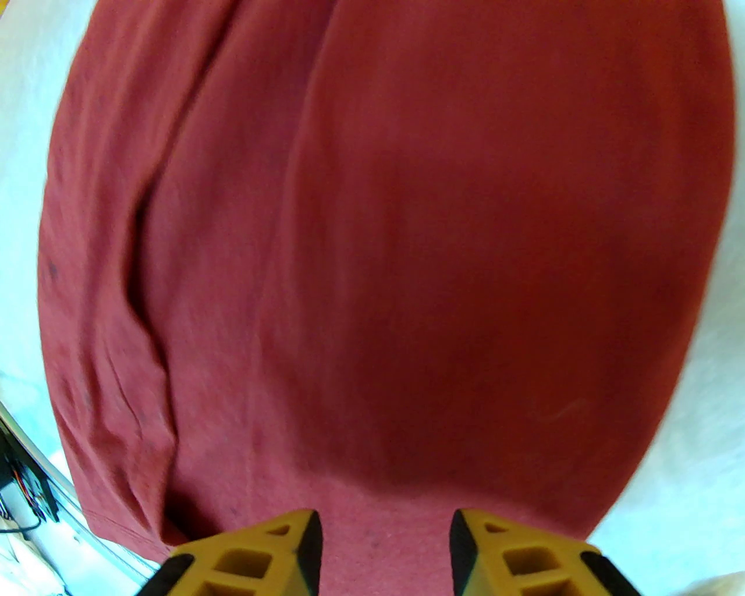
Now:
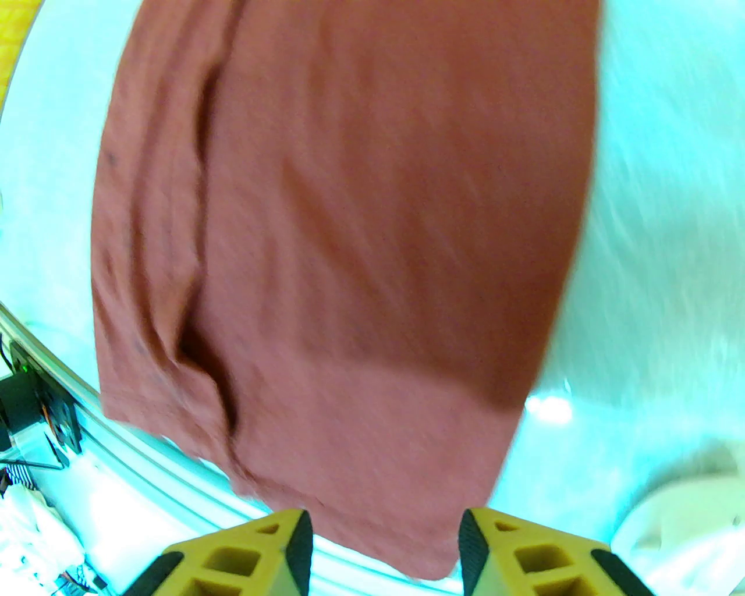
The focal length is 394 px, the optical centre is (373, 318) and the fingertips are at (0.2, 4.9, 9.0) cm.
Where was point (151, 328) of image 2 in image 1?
[127, 484]
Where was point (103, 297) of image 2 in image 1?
[69, 427]
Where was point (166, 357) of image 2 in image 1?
[144, 515]
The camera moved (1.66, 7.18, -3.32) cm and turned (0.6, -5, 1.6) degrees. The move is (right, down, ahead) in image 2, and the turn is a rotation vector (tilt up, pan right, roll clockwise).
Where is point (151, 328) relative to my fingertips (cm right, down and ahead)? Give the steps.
Match in image 1: (127, 484)
Lens distortion: too large to triangulate
Estimated depth ≈ 18.6 cm
Right of the camera ≈ -12.1 cm
Down from the camera ≈ 0.6 cm
Offset = (right, down, depth) − fingertips = (-12.1, 0.6, 18.6) − (0.2, 4.9, 9.0) = (-12.3, -4.3, 9.6) cm
Between the fingers? no
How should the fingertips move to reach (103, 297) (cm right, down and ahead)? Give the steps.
Match in image 1: (69, 427)
Lens distortion: too large to triangulate
Estimated depth ≈ 20.3 cm
Right of the camera ≈ -17.3 cm
Down from the camera ≈ -1.4 cm
Offset = (right, down, depth) − fingertips = (-17.3, -1.4, 20.3) − (0.2, 4.9, 9.0) = (-17.5, -6.3, 11.3) cm
Between the fingers? no
